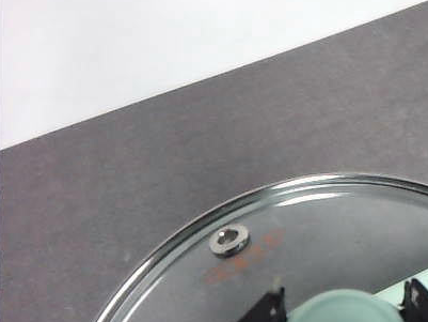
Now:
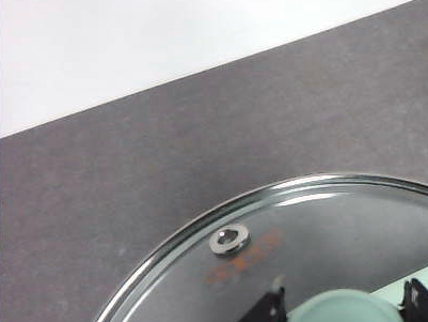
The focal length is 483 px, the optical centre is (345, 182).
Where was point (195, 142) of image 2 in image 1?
[199, 149]
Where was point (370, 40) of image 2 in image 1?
[370, 46]
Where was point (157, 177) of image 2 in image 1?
[161, 183]
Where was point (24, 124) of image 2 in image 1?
[30, 133]
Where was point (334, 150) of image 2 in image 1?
[335, 155]
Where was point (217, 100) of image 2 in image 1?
[219, 107]
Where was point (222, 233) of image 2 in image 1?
moved
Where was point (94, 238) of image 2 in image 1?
[100, 244]
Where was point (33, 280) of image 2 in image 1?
[40, 287]
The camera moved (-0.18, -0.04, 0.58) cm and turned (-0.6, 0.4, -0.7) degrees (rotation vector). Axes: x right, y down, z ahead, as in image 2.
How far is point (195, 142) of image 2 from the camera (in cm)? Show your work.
Match in image 1: (199, 149)
Lens distortion: small
With the camera's turn undone = (199, 149) rotated by (0.6, -0.4, 0.7) degrees = (196, 142)
Disparity in x = 196 − 195 = 1 px, too small to triangulate
Depth ≈ 53.4 cm
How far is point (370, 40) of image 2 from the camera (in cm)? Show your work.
Match in image 1: (370, 46)
Lens distortion: small
With the camera's turn undone = (370, 46) rotated by (0.6, -0.4, 0.7) degrees = (368, 41)
Disparity in x = 368 − 370 = -2 px, too small to triangulate
Depth ≈ 63.3 cm
